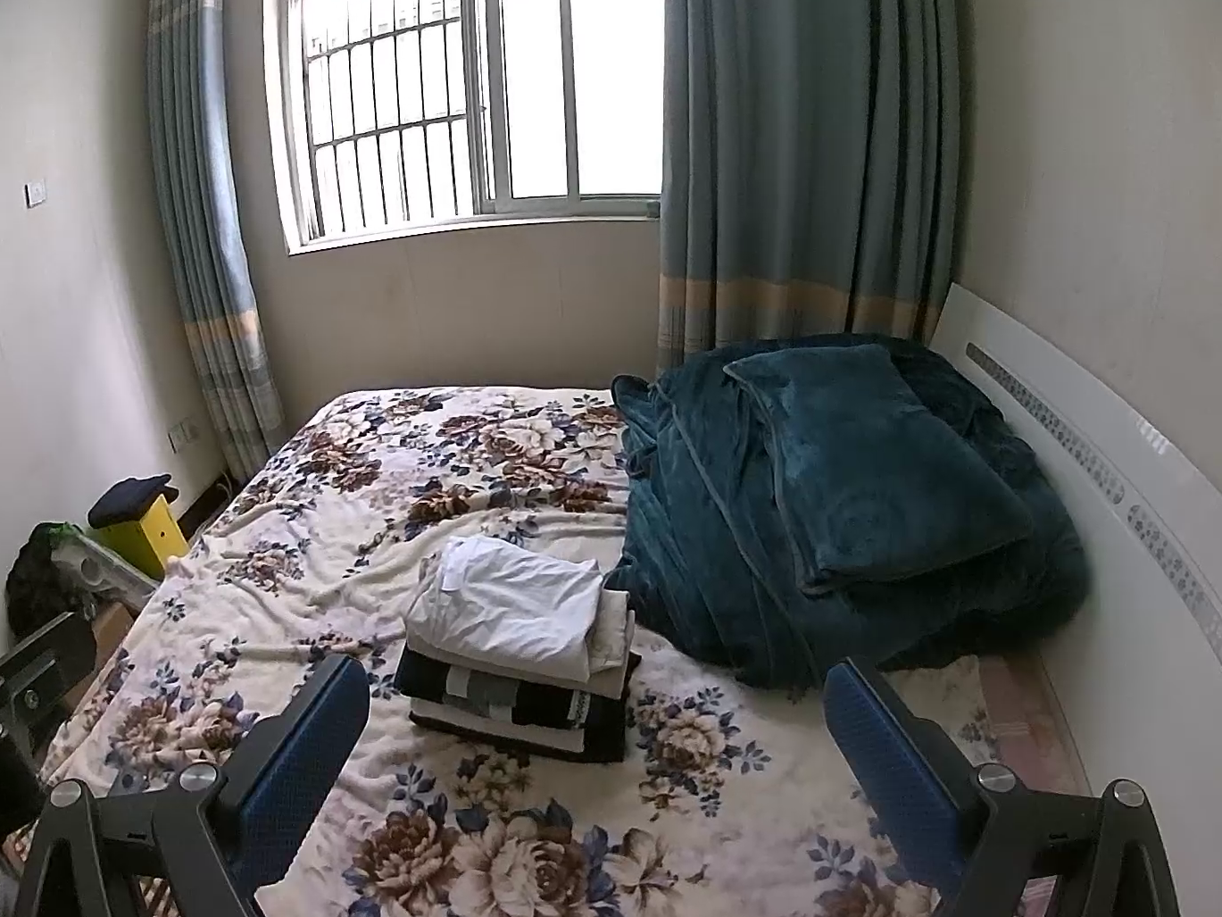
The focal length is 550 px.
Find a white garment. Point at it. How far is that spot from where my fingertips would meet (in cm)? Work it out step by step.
Where the fingertips would meet: pixel (602, 643), depth ≈ 12.9 cm
White garment: pixel (507, 605), depth ≈ 71.1 cm
Ahead = object depth - fingertip depth = 71.1 - 12.9 = 58.2 cm
Right of the fingertips ≈ -12.1 cm
Down from the fingertips ≈ 11.4 cm
Total distance = sqrt(ahead^2 + right^2 + down^2) = sqrt(58.2^2 + (-12.1)^2 + 11.4^2) = 60.5 cm
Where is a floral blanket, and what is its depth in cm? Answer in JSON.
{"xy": [467, 900], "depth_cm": 53.3}
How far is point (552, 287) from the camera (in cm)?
181.7
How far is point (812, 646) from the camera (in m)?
0.76
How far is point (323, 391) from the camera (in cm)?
213.6
